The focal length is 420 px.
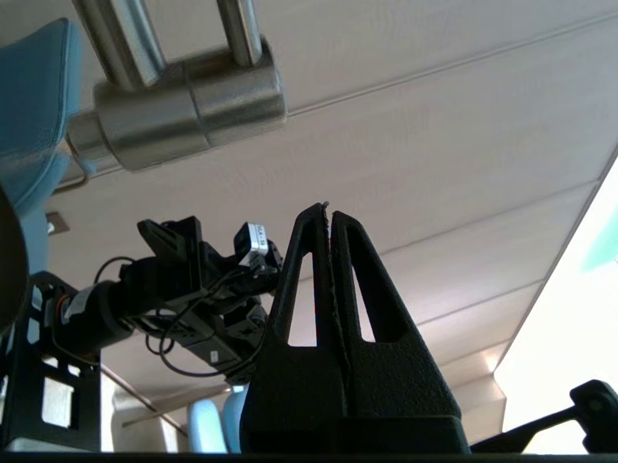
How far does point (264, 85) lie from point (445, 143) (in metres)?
1.475

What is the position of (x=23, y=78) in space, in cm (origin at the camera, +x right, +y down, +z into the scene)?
(-48.4, -26.0, 69.5)

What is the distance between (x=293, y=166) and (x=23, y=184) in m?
0.891

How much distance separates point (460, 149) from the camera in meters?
1.541

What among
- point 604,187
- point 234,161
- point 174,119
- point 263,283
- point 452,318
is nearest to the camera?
point 174,119

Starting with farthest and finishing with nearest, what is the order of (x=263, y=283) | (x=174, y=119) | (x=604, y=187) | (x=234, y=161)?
(x=604, y=187) → (x=234, y=161) → (x=263, y=283) → (x=174, y=119)

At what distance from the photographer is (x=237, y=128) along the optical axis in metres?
0.135

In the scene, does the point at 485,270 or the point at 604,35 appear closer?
the point at 604,35

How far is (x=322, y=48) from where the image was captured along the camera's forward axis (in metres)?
1.153

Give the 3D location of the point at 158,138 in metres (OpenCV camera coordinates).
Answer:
(-0.047, -0.029, 0.130)

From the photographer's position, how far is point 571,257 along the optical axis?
2288 mm

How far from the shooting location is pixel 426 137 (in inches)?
57.60

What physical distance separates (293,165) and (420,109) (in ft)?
1.448

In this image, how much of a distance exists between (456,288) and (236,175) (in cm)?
136.9

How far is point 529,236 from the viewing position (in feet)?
6.698

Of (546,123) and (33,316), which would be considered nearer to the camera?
(33,316)

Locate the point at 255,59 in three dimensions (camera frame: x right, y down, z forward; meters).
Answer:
(-0.016, -0.053, 0.131)

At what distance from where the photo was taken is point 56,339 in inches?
20.54

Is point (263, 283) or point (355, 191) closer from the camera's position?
point (263, 283)

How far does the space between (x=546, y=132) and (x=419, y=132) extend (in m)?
0.526

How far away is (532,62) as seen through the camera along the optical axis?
53.86 inches

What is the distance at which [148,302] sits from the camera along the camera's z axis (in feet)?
1.621

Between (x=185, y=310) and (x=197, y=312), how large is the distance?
0.020 meters
